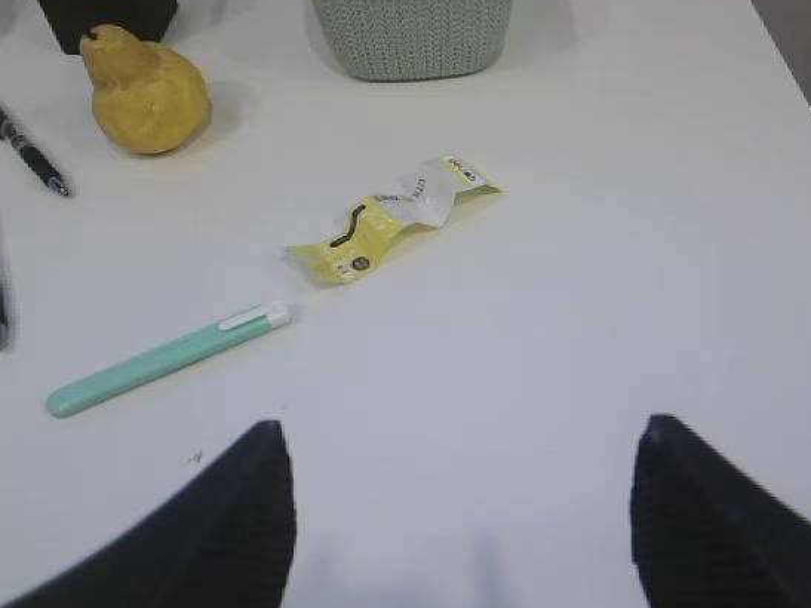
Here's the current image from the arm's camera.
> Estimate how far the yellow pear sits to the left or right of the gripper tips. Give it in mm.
186 mm to the left.
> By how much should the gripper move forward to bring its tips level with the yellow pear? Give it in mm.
About 377 mm.
